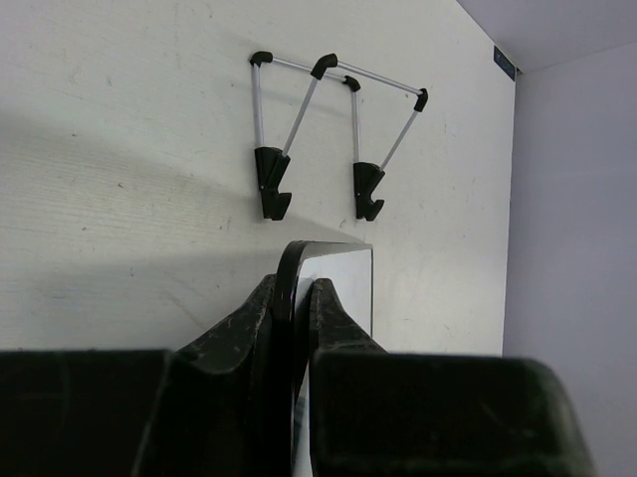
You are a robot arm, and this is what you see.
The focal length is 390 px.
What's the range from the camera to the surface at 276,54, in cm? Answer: I'd say 40.8cm.
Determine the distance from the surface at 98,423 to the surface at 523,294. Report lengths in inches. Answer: Around 36.5in, point to point.
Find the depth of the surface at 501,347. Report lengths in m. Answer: It's about 0.800m away.
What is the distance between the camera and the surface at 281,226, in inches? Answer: That's 16.4in.
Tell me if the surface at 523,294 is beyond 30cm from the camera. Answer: yes
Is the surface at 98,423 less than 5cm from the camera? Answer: yes
